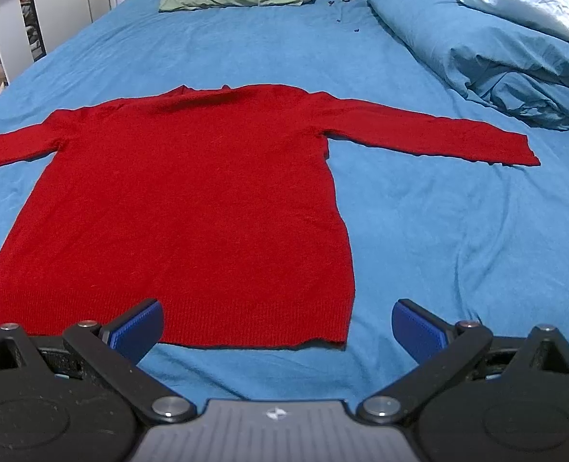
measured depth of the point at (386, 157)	53 centimeters
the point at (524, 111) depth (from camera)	63 centimeters
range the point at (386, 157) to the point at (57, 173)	52 centimeters
